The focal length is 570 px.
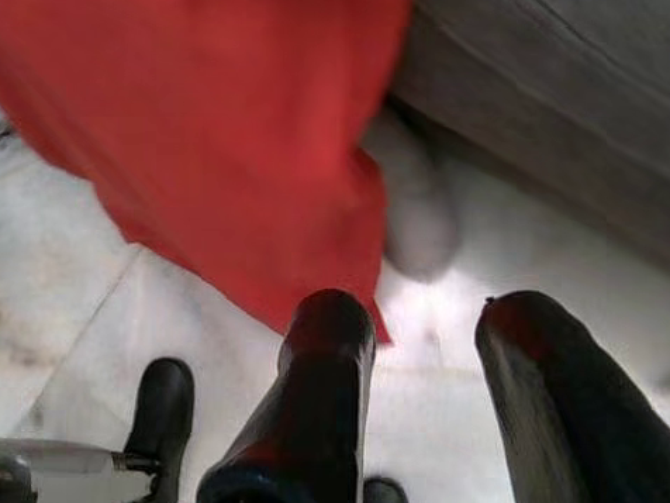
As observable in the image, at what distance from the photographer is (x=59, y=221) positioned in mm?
731

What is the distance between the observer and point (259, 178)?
0.918 feet

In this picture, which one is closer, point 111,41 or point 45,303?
point 111,41

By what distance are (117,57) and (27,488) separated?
282 mm

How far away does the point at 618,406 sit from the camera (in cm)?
6.7

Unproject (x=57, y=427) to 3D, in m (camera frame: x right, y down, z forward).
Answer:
(-0.343, 0.217, 0.693)

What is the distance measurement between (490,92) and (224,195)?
0.175 metres

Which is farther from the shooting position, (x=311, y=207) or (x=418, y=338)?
(x=418, y=338)

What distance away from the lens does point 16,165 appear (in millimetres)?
755

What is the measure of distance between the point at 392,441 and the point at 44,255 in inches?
19.44

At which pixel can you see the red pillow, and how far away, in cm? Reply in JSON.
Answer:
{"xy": [196, 92], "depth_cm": 23.4}

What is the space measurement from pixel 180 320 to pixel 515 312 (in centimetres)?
63.7

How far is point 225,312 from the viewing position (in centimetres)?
68.1

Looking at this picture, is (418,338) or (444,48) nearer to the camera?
(444,48)

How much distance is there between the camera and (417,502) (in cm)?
62.2

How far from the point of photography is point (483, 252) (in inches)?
26.19

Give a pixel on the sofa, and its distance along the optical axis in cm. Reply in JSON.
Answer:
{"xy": [620, 92], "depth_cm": 29.7}

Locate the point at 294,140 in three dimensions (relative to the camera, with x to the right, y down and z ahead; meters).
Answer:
(-0.018, -0.051, 0.263)

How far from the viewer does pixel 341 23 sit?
23.8 centimetres
